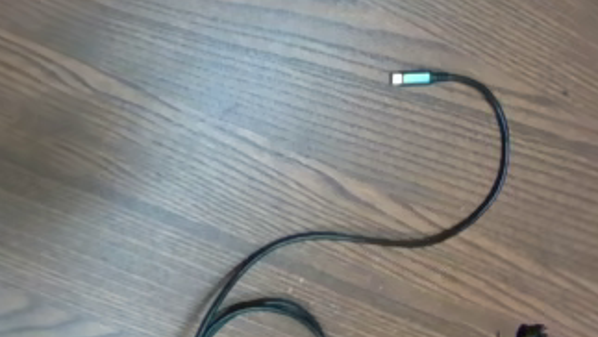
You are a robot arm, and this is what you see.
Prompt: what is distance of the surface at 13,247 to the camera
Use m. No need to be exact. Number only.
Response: 0.38

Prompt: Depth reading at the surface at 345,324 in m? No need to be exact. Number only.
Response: 0.47

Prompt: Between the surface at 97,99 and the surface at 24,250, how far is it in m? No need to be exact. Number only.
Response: 0.11

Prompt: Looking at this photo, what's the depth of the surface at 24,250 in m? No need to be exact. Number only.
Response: 0.39

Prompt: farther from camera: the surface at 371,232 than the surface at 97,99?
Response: yep

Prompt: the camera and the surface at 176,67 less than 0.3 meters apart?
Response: nope

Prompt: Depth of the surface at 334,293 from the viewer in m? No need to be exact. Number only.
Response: 0.46

